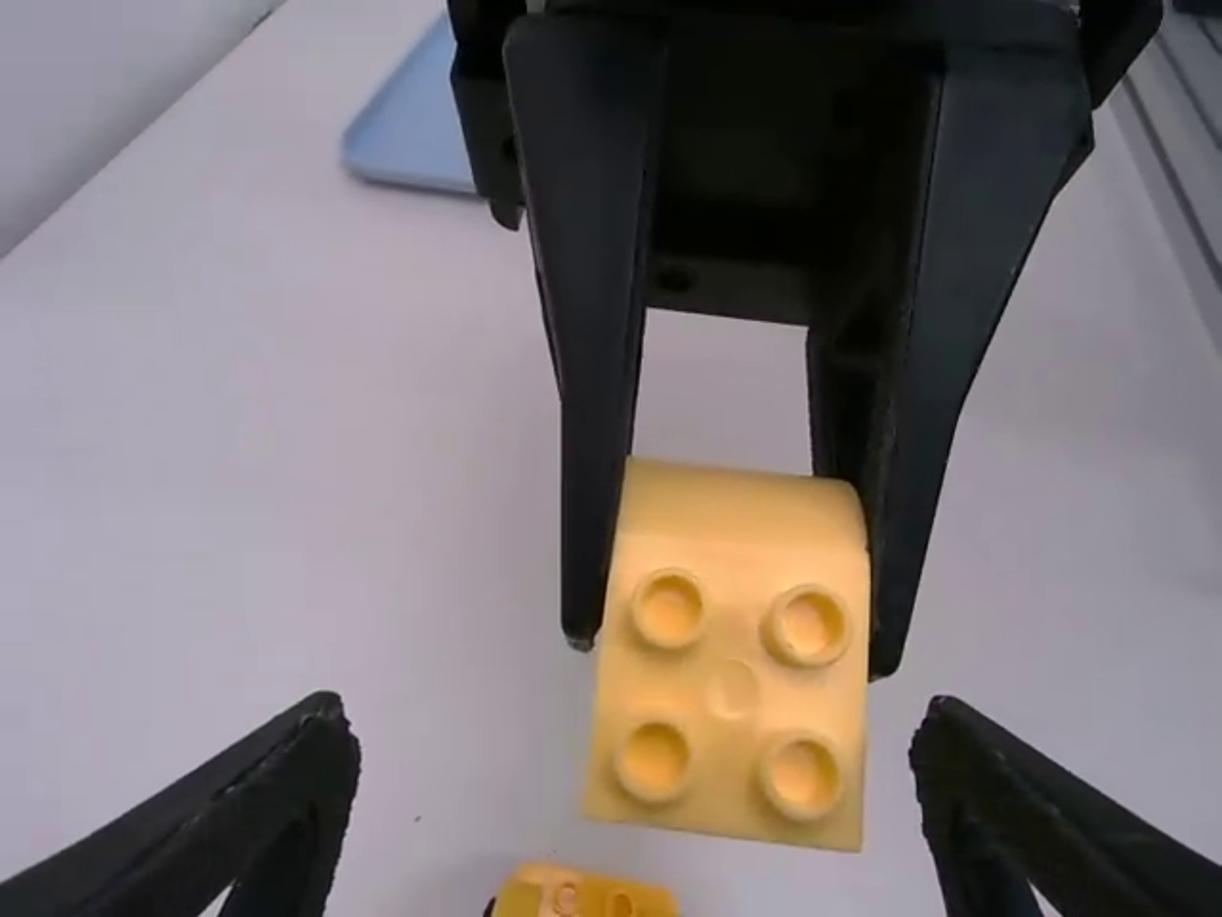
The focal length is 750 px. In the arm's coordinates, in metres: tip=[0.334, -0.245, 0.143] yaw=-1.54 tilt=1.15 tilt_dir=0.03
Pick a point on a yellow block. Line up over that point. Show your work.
Yellow block: at (545, 889)
Spot straight below the gripper: (631, 736)
Error right in the picture: about -0.028 m
Error up in the picture: about 0.010 m, after correcting for the viewing angle (in raw pixels, the point is below the landing spot)
Picture right, in the arm's axes = (cos(yaw), sin(yaw)) = (cos(-1.54), sin(-1.54)) = (0.031, -1.000)
Picture up, in the arm's axes = (-sin(yaw), cos(yaw)) = (1.000, 0.031)
Move = error right * picture right + error up * picture up = -0.028 * (0.031, -1.000) + 0.010 * (1.000, 0.031) = (0.009, 0.028) m
Target = tip + move = (0.334, -0.245) + (0.009, 0.028) = (0.343, -0.217) m
Distance to move = sqrt(0.009^2 + 0.028^2) = 0.029 m
Lined up to begin with (within 0.02 m)? 0.029 >= 0.02, so no
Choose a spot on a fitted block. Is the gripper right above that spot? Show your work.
Fitted block: at (736, 621)
Spot straight below the gripper: (631, 736)
Error right in the picture: about 0.012 m
Error up in the picture: about 0.008 m
Picture right, in the arm's axes = (cos(yaw), sin(yaw)) = (cos(-1.54), sin(-1.54)) = (0.031, -1.000)
Picture up, in the arm's axes = (-sin(yaw), cos(yaw)) = (1.000, 0.031)
Move = error right * picture right + error up * picture up = 0.012 * (0.031, -1.000) + 0.008 * (1.000, 0.031) = (0.008, -0.012) m
Target = tip + move = (0.334, -0.245) + (0.008, -0.012) = (0.342, -0.257) m
Distance to move = sqrt(0.008^2 + (-0.012)^2) = 0.014 m
Lined up (within 0.02 m)? 0.014 < 0.02, so yes
